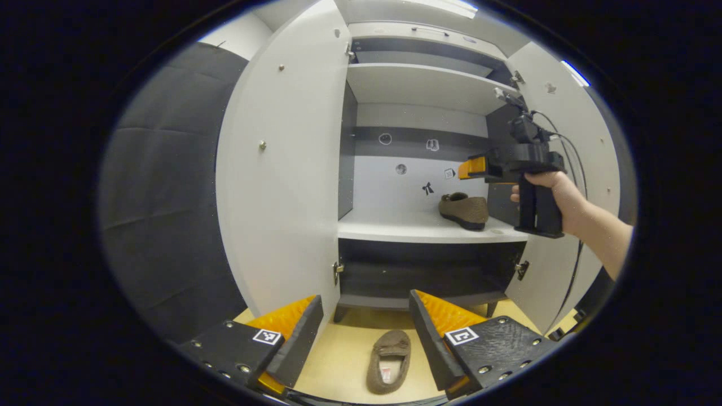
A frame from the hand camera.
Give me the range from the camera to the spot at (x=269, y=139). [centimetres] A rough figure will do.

About 14 centimetres.

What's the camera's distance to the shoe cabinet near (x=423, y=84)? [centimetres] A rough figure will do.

About 39 centimetres.

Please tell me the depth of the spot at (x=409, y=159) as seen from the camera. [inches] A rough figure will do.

About 21 inches.

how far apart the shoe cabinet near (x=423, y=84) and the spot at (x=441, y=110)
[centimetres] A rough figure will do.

About 15 centimetres.

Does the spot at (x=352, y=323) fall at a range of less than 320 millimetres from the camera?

Nope.

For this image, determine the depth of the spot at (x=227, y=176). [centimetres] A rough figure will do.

About 10 centimetres.

